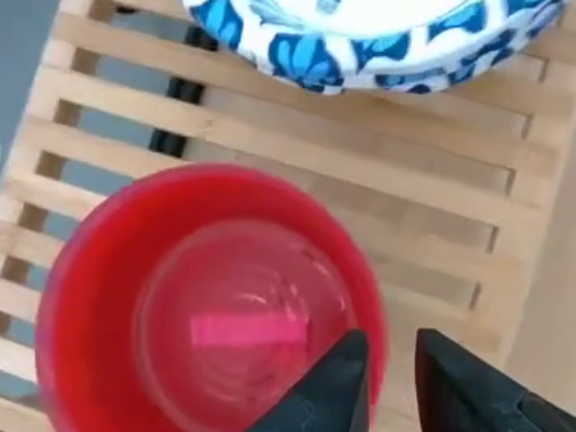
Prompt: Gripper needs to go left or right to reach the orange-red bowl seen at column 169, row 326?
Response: left

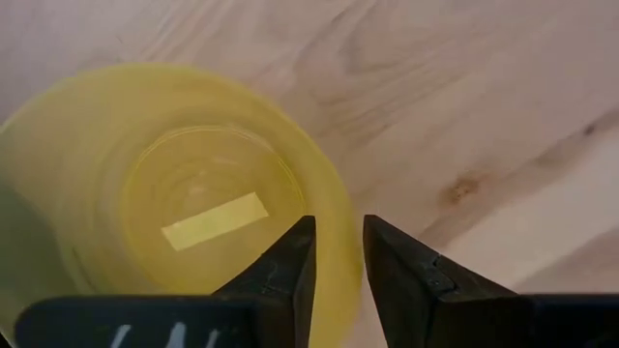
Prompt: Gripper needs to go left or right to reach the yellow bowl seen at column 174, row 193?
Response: left

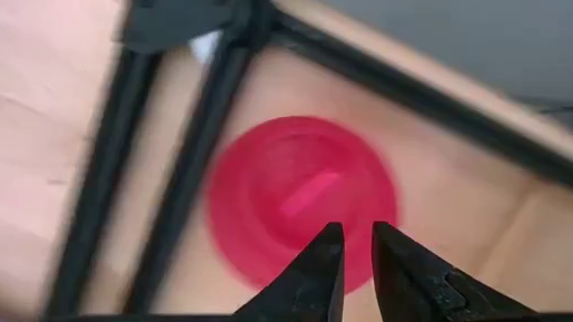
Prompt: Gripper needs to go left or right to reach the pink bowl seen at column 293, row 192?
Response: left

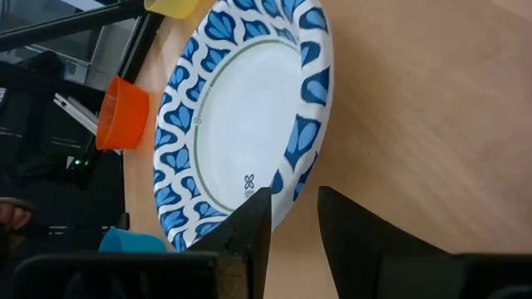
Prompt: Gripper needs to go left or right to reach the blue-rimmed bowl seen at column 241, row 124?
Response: left

